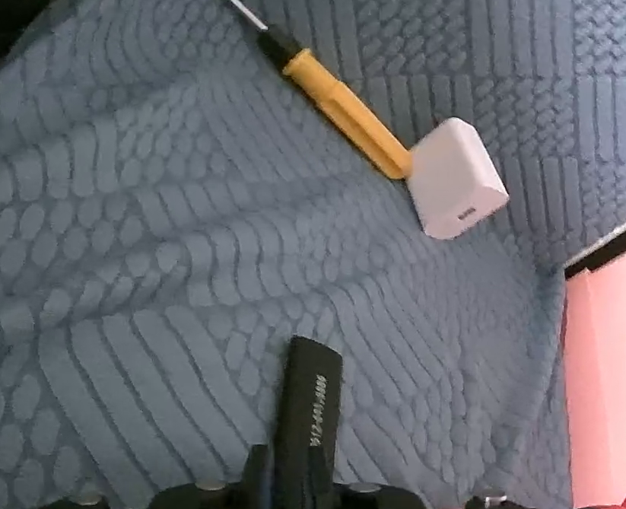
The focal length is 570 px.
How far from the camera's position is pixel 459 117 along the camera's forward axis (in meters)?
0.338

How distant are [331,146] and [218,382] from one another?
16.6 centimetres

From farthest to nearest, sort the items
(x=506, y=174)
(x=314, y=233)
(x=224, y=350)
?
(x=506, y=174)
(x=314, y=233)
(x=224, y=350)

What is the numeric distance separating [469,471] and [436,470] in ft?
0.077

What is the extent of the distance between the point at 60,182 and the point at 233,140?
0.094 metres

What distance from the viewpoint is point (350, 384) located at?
8.78 inches

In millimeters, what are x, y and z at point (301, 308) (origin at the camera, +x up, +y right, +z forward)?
(-21, -5, 227)

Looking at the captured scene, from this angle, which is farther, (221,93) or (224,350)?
(221,93)

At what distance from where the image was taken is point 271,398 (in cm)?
19.4

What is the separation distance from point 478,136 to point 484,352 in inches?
5.00

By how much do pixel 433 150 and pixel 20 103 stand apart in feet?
0.748

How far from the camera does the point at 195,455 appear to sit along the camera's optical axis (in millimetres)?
163

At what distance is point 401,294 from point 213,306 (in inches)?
4.48

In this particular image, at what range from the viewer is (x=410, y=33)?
307 millimetres

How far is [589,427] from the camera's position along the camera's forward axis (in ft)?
1.032

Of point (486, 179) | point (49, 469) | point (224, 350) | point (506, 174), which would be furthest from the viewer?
point (506, 174)

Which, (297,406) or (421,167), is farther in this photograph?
(421,167)

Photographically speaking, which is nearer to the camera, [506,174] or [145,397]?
[145,397]

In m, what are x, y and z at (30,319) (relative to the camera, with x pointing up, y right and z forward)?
(-0.017, -0.082, 0.150)

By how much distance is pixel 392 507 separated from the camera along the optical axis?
90 mm

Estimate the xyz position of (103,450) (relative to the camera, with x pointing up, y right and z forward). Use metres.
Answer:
(-0.054, -0.059, 0.146)

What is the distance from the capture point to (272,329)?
21.2 cm

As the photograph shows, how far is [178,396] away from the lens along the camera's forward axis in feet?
0.562
